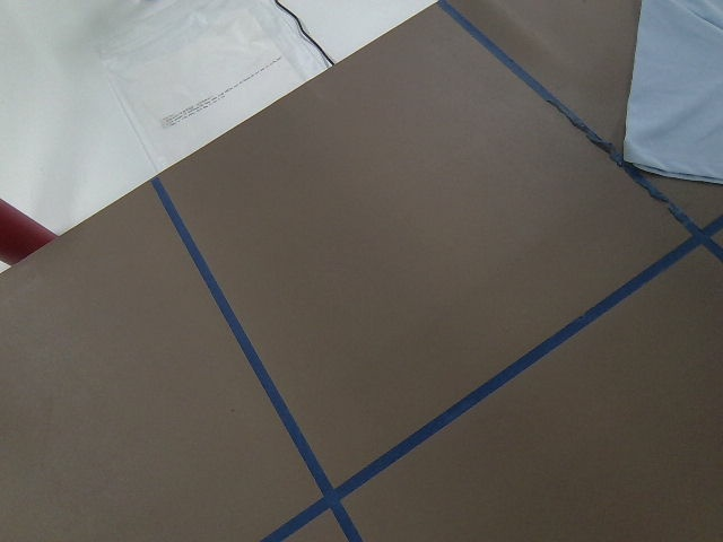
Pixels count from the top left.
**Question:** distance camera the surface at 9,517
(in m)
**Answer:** 0.480 m.

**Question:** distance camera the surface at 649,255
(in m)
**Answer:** 0.476 m.

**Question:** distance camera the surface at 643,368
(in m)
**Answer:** 0.440 m.

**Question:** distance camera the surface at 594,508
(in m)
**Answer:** 0.408 m.

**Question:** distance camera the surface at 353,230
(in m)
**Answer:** 0.536 m.

